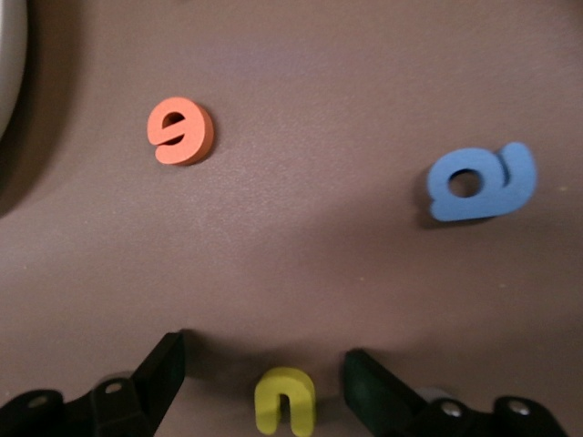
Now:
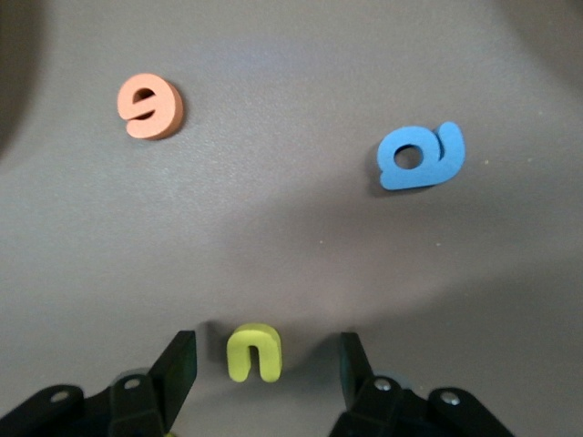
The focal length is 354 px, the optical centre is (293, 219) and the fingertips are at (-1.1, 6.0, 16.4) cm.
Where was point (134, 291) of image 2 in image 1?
[159, 325]
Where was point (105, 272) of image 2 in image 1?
[130, 304]
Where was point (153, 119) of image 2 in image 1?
[182, 144]
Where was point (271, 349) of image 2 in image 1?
[304, 399]
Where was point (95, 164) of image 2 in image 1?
[124, 191]
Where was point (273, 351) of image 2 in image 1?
[306, 402]
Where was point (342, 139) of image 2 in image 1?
[387, 164]
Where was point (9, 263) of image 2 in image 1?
[40, 290]
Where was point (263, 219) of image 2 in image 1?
[297, 252]
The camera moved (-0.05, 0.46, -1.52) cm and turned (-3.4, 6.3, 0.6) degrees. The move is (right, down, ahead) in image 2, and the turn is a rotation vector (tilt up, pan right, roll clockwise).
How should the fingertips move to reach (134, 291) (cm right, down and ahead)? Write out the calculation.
In image 1: (159, 325)
Lens distortion: small
Without the rotation = (159, 325) rotated by (3.4, -6.3, -0.6) degrees = (116, 309)
Shift in x = 116 - 134 = -18 px
Pixels from centre = 116 - 293 = -177 px
Depth = (focal length * move right - pixels from centre * move ahead) / shift = (354 * (-0.05) - (-177) * (-1.52)) / (-18) = (-17.7 - 269.04) / (-18) = -286.74 / (-18) = 15.9 cm
Right of the camera = (x - centre x) * depth / focal length = (134 - 293) * 15.9 / 354 = -7.1 cm
Down from the camera = (y - centre y) * depth / focal length = (291 - 219) * 15.9 / 354 = 3.2 cm
From the fingertips = (right, down, depth) - fingertips = (-7.1, 3.2, 15.9) - (-1.1, 6.0, 16.4) = (-6.0, -2.8, -0.5) cm
Would the fingertips close on that exact spot? no
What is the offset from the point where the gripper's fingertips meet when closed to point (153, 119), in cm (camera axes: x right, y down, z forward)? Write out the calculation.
In image 1: (182, 144)
Lens distortion: small
Without the rotation = (182, 144) rotated by (3.4, -6.3, -0.6) degrees = (135, 119)
Shift in x = 135 - 153 = -18 px
Pixels from centre = 135 - 293 = -158 px
Depth = (focal length * move right - pixels from centre * move ahead) / shift = (354 * (-0.05) - (-158) * (-1.52)) / (-18) = (-17.7 - 240.16) / (-18) = -257.86 / (-18) = 14.3 cm
Right of the camera = (x - centre x) * depth / focal length = (153 - 293) * 14.3 / 354 = -5.7 cm
Down from the camera = (y - centre y) * depth / focal length = (119 - 219) * 14.3 / 354 = -4.0 cm
From the fingertips = (right, down, depth) - fingertips = (-5.7, -4.0, 14.3) - (-1.1, 6.0, 16.4) = (-4.6, -10.0, -2.1) cm
Would the fingertips close on that exact spot? no
